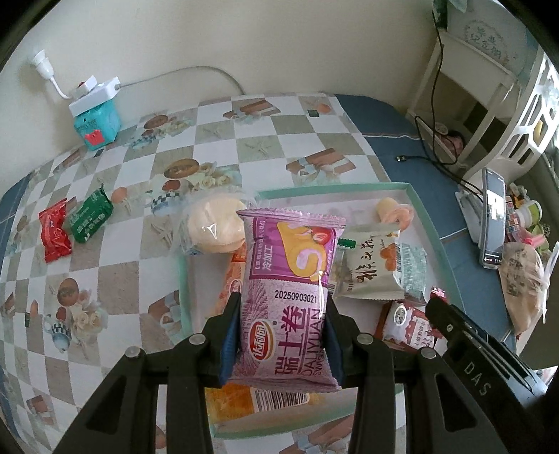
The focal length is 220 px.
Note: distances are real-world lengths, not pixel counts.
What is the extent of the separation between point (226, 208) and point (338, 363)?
14.0cm

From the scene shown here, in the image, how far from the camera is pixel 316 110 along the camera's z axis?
1.268ft

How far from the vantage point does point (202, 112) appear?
0.363 m

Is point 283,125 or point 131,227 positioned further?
point 283,125

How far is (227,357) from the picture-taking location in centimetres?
7.2

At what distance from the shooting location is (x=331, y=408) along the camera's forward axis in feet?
0.498

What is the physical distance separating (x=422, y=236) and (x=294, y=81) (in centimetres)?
39.9

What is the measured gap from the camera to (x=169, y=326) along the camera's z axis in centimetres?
18.3

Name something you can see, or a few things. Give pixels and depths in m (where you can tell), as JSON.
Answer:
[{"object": "teal power adapter", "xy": [96, 121]}, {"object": "purple Swiss-roll packet", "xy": [287, 293], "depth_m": 0.094}, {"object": "white shelf", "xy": [494, 90]}, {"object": "orange packet", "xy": [240, 400], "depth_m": 0.118}, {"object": "red candy", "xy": [54, 235]}, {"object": "round cake", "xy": [215, 229], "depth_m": 0.168}]

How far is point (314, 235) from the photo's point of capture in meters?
0.112

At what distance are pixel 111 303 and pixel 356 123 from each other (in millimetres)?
489

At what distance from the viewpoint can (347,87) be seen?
435 millimetres

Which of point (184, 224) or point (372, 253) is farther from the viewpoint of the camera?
point (372, 253)

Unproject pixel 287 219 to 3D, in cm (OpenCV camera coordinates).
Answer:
(0.4, -0.4, 11.6)

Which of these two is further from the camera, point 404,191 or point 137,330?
point 404,191

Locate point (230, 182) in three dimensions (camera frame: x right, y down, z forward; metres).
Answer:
(-0.063, -0.058, 0.276)

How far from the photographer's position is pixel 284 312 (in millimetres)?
91

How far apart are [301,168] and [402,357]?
0.879 feet
